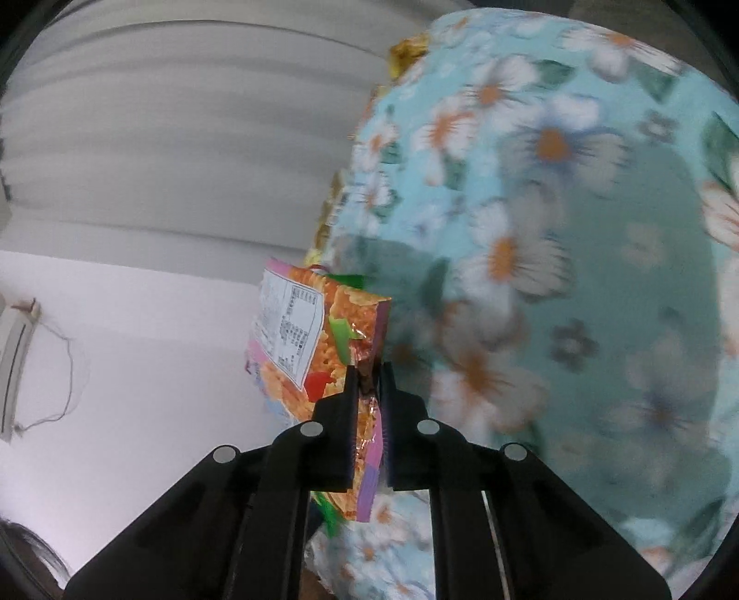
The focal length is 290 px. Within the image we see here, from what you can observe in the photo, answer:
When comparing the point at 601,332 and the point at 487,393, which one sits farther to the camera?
the point at 487,393

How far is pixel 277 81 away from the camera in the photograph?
26.33 inches

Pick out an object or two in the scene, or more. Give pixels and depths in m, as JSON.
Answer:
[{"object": "orange snack packet", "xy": [319, 342], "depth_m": 0.140}]

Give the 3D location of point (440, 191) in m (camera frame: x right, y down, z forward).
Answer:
(0.047, -0.072, 0.166)

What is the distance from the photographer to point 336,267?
1.126 feet

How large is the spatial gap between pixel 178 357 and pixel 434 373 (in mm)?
1658

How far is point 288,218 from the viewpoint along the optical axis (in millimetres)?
1130

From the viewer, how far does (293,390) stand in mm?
158

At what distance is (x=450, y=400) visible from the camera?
0.443ft

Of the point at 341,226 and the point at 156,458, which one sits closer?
the point at 341,226

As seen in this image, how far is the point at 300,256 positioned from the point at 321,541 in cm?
117.3

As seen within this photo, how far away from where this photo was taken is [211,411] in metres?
1.31

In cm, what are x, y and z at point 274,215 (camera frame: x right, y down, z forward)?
(-38.7, -37.2, 110.9)

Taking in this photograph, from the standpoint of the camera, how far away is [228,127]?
2.489ft

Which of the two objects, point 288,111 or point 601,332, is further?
point 288,111

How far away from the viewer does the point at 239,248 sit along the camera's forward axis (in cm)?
117.8

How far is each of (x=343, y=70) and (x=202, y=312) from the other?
3.800 feet

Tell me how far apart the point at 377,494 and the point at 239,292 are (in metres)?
1.13
